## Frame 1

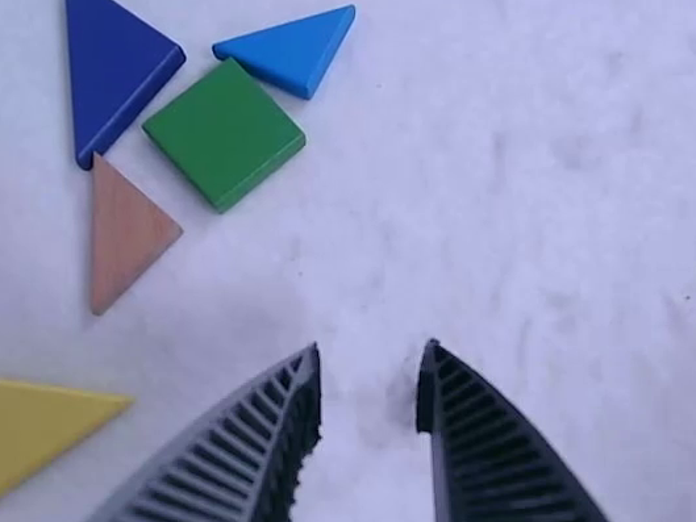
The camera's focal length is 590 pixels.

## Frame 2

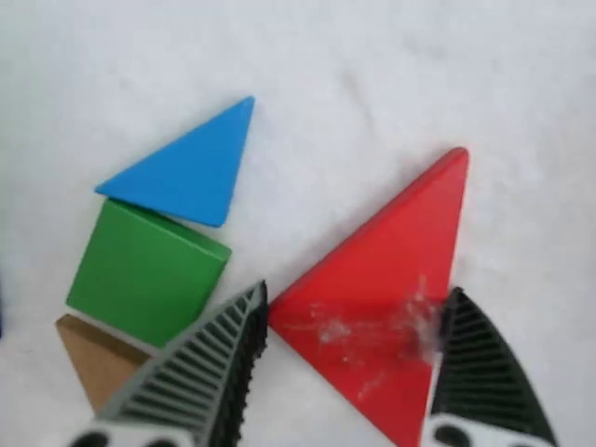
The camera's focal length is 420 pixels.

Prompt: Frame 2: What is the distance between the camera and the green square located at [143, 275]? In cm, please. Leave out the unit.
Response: 11.0

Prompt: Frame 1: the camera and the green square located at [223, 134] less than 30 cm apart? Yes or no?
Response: yes

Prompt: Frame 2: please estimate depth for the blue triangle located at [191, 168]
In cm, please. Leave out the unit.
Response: 10.2

